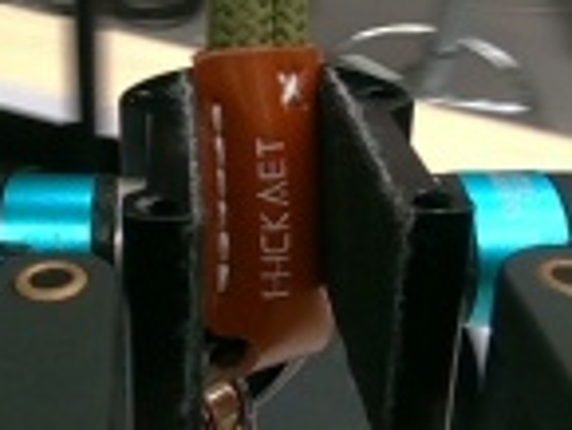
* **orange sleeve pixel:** (262, 215)
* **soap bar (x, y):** No soap bar in view
